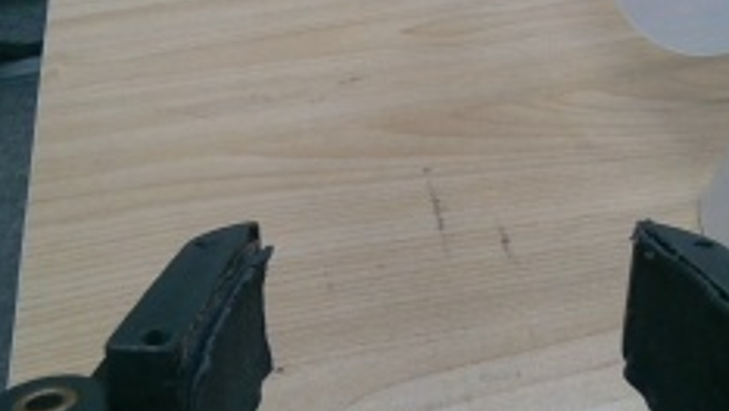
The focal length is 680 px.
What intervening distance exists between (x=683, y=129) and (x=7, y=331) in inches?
34.53

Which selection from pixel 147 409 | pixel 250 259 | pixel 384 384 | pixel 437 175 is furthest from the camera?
pixel 437 175

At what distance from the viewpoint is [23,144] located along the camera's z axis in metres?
1.080

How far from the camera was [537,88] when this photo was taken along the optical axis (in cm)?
28.3

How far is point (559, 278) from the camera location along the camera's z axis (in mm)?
228

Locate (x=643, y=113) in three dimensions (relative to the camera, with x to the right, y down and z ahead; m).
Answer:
(0.113, -0.037, 0.273)

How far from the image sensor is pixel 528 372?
0.208m

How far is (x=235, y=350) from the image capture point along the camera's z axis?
0.088m

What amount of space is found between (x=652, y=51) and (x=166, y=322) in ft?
0.910

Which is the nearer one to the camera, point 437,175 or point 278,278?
point 278,278

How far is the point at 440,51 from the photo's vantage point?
0.981 feet

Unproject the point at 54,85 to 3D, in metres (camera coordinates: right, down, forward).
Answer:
(-0.133, -0.051, 0.293)

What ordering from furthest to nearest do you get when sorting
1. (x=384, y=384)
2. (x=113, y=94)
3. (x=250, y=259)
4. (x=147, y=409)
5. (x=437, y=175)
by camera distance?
1. (x=113, y=94)
2. (x=437, y=175)
3. (x=384, y=384)
4. (x=250, y=259)
5. (x=147, y=409)

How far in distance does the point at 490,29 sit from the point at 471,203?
99 mm

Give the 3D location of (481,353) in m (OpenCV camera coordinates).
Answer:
(0.037, 0.047, 0.213)

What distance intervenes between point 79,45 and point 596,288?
0.802 feet

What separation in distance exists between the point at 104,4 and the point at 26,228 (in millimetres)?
130

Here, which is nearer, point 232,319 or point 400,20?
point 232,319

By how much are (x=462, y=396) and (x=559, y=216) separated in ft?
0.259

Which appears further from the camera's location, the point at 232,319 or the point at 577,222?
the point at 577,222

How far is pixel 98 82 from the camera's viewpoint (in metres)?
0.294

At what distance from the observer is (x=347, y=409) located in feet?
0.668

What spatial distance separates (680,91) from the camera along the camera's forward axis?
0.279m
